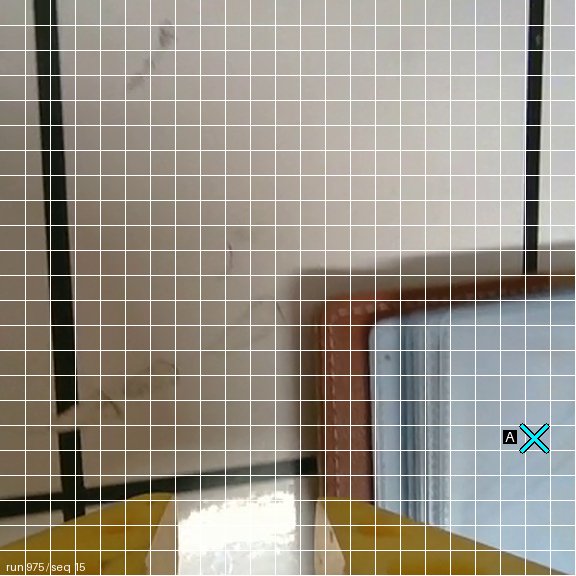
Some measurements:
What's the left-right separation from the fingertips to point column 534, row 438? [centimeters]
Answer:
5.8 to the right
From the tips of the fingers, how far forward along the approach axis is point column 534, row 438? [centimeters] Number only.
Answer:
2.9
